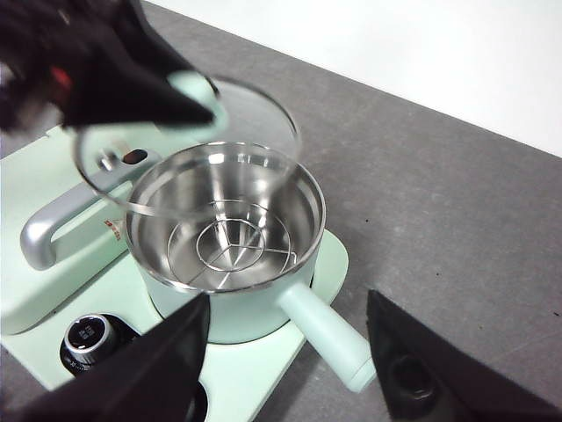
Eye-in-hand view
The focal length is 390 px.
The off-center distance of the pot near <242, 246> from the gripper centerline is 4.3 cm left.
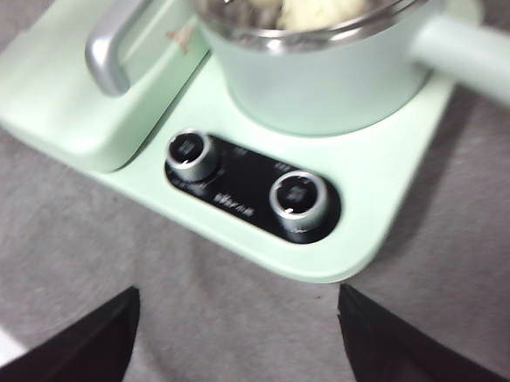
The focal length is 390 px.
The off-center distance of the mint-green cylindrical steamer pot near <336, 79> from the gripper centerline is 5.5 cm right.
